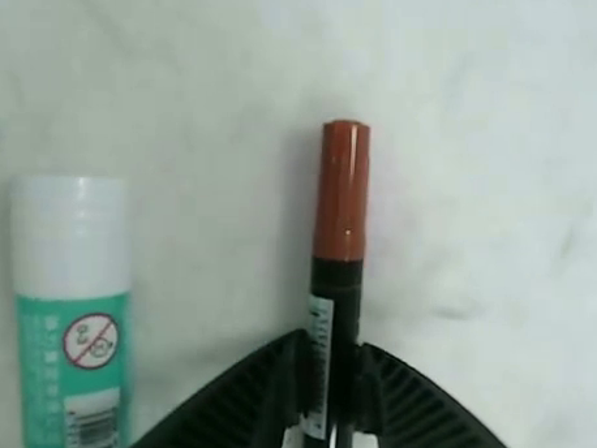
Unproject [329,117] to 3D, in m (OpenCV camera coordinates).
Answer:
(0.007, -0.025, 0.139)

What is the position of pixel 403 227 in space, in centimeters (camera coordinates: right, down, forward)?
(2.5, 0.1, 14.0)

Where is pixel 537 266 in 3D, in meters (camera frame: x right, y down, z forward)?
(0.059, 0.010, 0.140)

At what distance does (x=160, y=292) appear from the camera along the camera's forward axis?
14.3 centimetres

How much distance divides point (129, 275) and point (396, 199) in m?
0.065

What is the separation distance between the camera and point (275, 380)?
0.112m

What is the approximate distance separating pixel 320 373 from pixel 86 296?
0.173 feet

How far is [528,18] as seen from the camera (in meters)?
0.135

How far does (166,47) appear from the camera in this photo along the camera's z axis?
138mm

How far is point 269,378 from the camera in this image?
11.4 centimetres

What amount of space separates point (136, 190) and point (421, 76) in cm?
7.1

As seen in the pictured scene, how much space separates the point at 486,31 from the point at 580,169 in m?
0.040

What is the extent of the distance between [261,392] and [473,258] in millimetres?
63

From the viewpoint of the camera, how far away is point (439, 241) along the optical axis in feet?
0.460

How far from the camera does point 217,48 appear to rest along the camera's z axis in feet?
0.452

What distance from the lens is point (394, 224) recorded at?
14.0 cm

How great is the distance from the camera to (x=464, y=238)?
0.459ft

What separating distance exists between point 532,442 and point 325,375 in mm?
61
